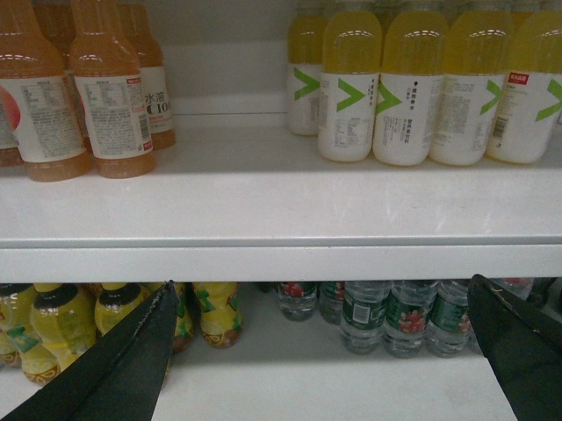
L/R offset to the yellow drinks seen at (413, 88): 0.12 metres right
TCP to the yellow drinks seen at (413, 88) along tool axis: 0.30 metres
